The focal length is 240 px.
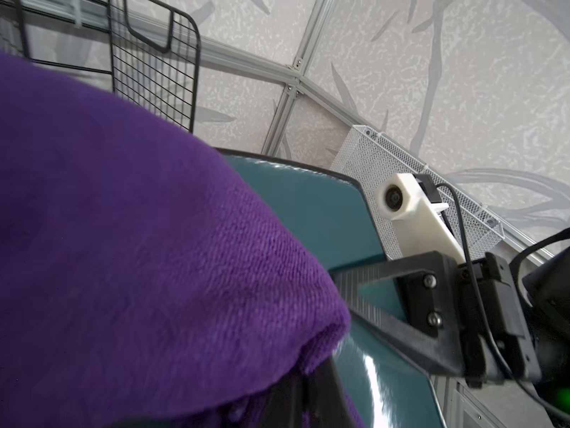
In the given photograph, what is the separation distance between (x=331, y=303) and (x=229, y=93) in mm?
586

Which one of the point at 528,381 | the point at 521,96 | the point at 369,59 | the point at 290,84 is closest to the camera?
the point at 528,381

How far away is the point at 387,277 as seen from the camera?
141 mm

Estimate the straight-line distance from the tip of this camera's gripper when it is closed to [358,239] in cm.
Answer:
7.8

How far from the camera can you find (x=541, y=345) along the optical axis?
0.514ft

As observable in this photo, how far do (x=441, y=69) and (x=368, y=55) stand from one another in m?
0.168

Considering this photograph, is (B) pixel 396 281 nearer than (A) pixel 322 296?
No

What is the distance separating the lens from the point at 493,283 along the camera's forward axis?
0.411 feet

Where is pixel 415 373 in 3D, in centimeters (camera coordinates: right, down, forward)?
(7.7, 8.7, 13.4)

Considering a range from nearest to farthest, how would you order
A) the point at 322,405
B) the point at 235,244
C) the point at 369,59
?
the point at 322,405 < the point at 235,244 < the point at 369,59

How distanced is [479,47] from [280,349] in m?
0.623

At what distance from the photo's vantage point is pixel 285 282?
81 millimetres

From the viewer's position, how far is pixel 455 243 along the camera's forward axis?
6.58 inches

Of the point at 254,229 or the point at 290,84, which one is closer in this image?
the point at 254,229

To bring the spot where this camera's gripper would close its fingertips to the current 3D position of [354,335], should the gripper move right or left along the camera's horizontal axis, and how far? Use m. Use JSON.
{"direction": "right", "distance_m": 0.029}

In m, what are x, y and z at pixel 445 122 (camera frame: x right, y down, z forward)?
(0.352, -0.186, 0.493)

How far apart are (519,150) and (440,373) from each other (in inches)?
20.39

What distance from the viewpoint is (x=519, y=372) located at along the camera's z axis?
0.361 feet

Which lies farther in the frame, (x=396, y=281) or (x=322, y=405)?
(x=396, y=281)

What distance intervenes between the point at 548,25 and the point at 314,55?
1.518 ft

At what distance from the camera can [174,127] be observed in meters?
0.104

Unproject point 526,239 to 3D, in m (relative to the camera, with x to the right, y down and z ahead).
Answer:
(0.479, 0.048, 0.434)

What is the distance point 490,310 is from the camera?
0.123 meters

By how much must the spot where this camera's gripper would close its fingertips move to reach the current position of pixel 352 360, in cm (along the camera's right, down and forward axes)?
(2.7, 2.0, 2.5)

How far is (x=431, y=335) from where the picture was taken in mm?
130

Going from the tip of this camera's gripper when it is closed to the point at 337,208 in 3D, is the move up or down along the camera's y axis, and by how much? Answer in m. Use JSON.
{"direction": "up", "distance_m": 0.053}

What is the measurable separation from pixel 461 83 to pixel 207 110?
1.782ft
